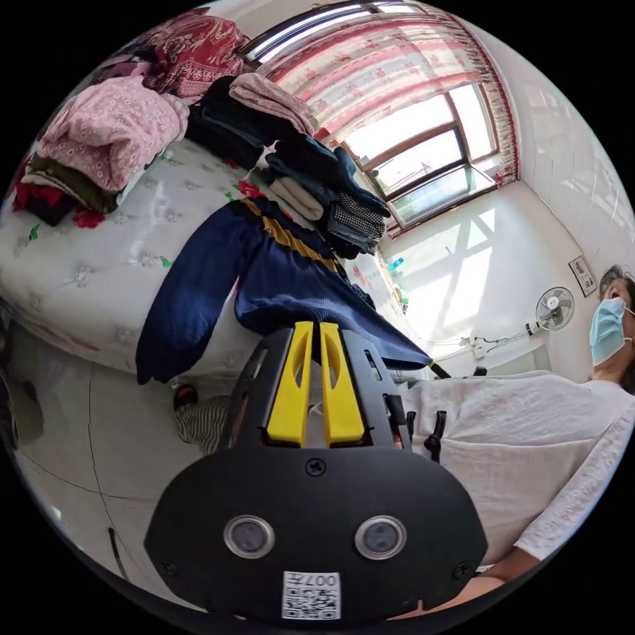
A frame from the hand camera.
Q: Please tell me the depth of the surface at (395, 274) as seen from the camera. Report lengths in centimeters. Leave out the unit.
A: 283.9
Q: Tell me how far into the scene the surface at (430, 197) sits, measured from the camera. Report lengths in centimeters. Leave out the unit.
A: 243.1
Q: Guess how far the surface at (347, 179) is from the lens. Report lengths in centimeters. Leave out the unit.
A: 74.7
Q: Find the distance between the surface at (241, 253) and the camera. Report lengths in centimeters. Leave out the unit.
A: 48.4
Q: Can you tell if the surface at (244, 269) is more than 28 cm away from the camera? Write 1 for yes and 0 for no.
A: 1
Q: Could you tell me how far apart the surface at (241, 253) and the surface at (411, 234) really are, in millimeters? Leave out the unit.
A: 3224
